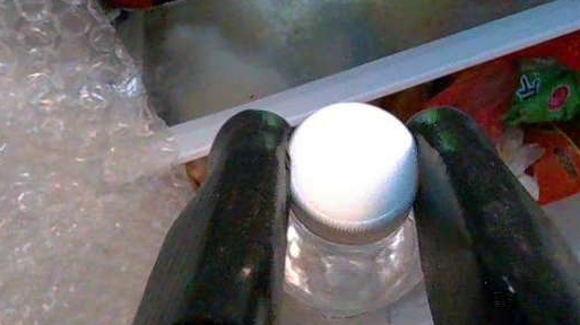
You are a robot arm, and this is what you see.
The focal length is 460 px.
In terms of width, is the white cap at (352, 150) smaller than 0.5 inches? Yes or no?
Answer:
no
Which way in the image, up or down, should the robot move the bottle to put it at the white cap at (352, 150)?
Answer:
up
